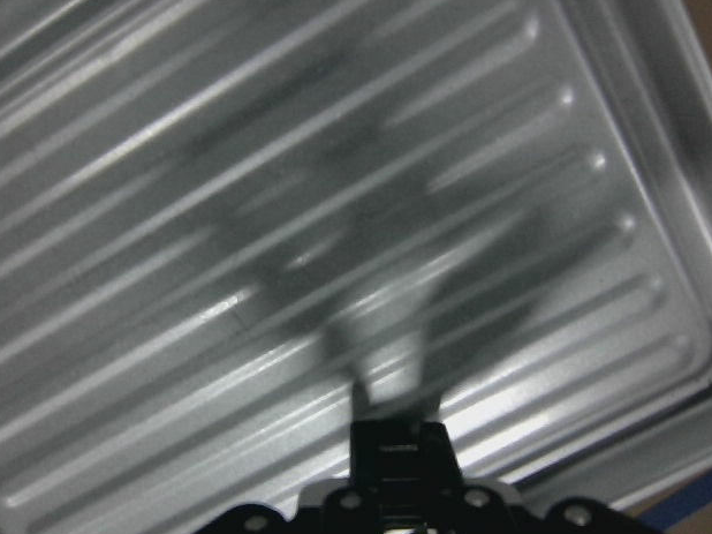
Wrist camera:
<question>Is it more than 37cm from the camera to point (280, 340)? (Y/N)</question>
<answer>N</answer>
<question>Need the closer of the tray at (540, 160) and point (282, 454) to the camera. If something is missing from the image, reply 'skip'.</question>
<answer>That would be the tray at (540, 160).</answer>
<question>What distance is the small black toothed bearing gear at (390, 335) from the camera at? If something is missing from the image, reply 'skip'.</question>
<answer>skip</answer>
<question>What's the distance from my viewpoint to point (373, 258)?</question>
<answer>The camera is 14.9cm from point (373, 258).</answer>
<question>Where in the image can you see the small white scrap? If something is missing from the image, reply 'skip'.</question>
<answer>skip</answer>
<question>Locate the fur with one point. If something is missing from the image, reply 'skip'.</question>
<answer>skip</answer>
